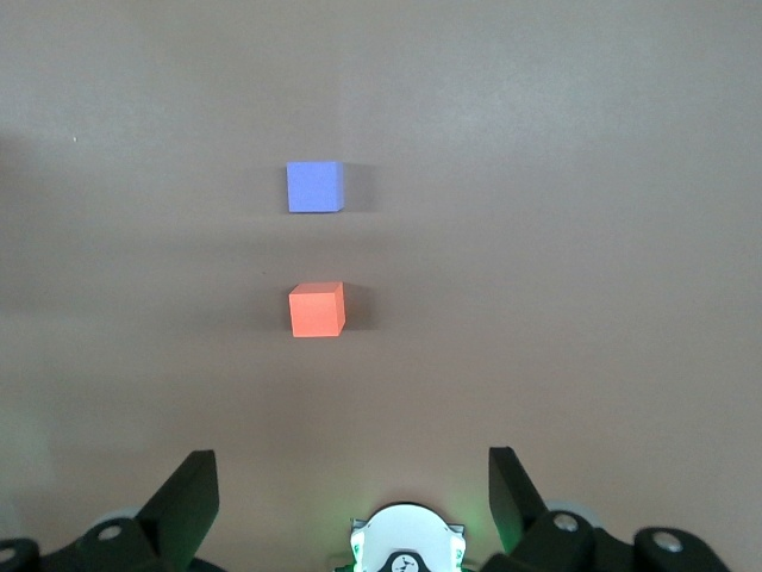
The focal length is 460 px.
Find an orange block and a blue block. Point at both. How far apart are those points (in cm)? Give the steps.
Orange block: at (316, 303), depth ≈ 60.2 cm
Blue block: at (316, 181), depth ≈ 56.2 cm
Gap in the image plane ≈ 15.0 cm
Depth gap = 60.2 − 56.2 = 4.0 cm
Distance = √(gap in the image plane² + depth gap²) = √(15.0² + 4.0²) = 15.5 cm
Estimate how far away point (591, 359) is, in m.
0.66
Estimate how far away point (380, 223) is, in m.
0.63
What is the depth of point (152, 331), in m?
0.70
